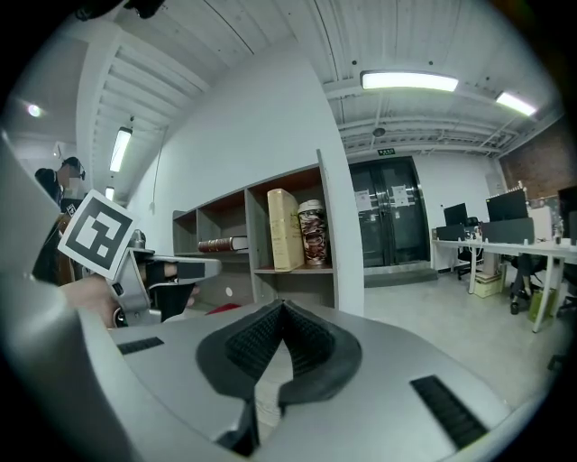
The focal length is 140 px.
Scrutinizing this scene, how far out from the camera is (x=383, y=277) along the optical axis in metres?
2.40

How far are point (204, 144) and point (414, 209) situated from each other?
3534mm

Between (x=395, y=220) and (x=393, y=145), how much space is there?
5.009 ft

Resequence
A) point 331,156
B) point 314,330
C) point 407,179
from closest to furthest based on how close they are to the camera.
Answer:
point 314,330
point 331,156
point 407,179

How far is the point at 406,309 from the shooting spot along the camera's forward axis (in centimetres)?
137.7

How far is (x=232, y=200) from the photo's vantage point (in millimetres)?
527

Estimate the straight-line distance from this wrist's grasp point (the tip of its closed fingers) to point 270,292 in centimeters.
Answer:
42.0

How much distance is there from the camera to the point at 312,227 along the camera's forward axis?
0.39 metres

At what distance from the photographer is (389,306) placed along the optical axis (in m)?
1.58

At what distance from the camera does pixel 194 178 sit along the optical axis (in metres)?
0.80

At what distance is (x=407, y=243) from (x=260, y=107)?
3233 millimetres

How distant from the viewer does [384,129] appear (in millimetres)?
1481

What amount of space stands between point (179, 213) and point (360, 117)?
257.9cm

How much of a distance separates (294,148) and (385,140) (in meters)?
2.86

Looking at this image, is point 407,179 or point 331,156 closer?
point 331,156

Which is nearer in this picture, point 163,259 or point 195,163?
point 163,259

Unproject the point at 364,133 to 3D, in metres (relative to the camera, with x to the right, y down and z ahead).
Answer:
(1.347, -1.715, 1.893)

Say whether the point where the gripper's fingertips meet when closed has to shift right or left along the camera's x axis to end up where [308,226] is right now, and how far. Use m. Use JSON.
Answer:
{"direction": "right", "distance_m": 0.068}

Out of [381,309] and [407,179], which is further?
[407,179]

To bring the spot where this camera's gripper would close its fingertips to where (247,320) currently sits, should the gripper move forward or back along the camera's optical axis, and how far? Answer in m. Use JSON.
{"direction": "back", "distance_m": 0.033}

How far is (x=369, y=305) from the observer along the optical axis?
176.6 centimetres

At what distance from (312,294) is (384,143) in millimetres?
3183

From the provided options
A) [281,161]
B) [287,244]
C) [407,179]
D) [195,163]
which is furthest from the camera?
[407,179]

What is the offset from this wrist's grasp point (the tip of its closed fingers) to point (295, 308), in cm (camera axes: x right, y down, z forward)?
(1.3, 0.4, -1.2)

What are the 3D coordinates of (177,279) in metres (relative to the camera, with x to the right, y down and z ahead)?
(-0.120, 0.051, 0.120)

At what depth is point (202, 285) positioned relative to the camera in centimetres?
73.6

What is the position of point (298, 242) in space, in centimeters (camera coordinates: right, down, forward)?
(3.4, 3.1, 41.1)
